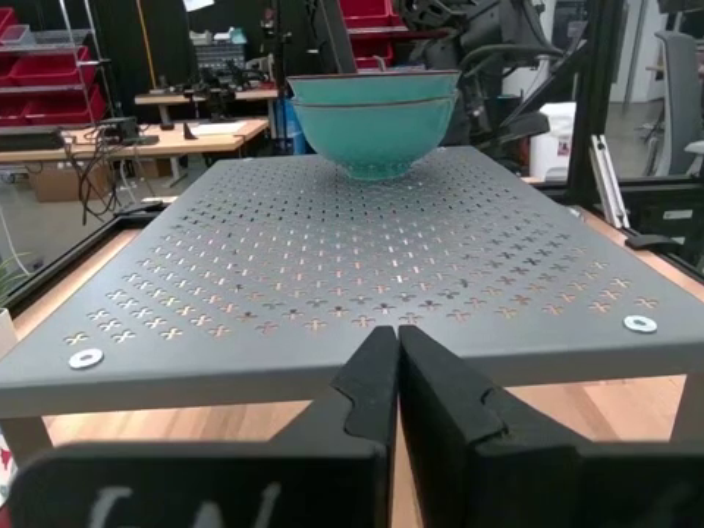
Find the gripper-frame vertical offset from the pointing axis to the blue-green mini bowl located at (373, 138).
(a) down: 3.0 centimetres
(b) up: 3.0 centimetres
(b)
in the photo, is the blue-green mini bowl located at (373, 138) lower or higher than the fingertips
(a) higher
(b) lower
(a)
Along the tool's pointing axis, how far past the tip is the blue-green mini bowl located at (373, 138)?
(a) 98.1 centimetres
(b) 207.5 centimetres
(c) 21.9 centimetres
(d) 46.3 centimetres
(c)
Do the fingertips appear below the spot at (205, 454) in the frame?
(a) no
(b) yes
(a)
